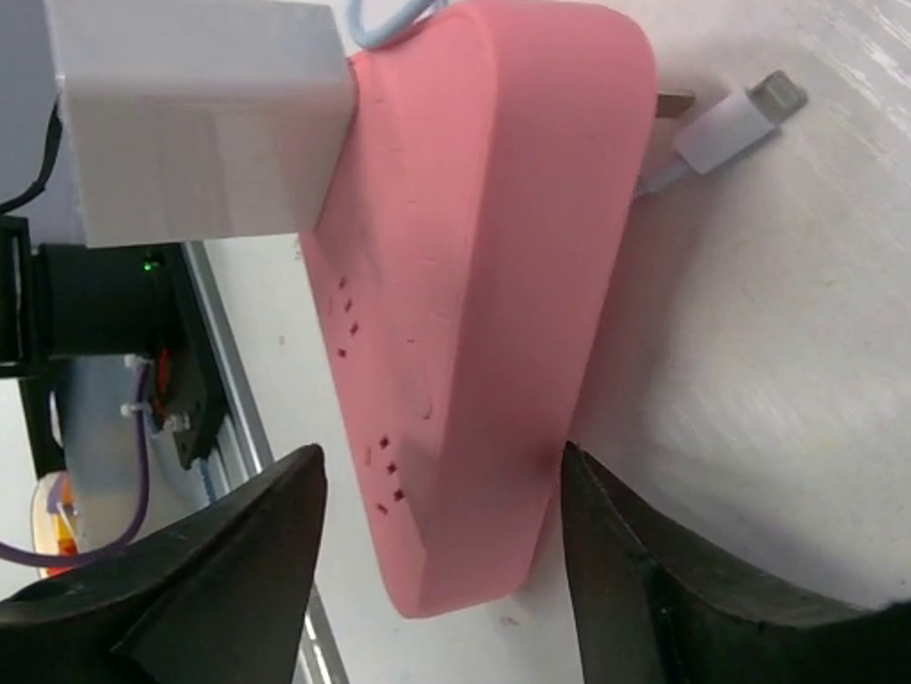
Question: how much further does the gripper need to advance to be level with the pink power strip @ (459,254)
Report lengths in cm.
Answer: 1.1 centimetres

Question: What left-right shift would put the TCP in line with the pink power strip? Report lengths in cm.
Answer: Right 0.4 centimetres

